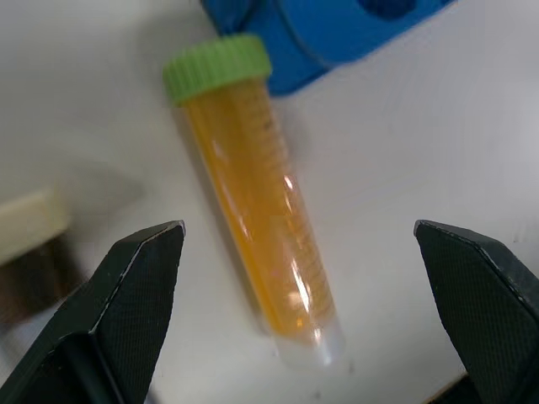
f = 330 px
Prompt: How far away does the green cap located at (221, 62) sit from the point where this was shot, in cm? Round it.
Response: About 9 cm.

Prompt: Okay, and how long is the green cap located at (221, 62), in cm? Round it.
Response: About 3 cm.

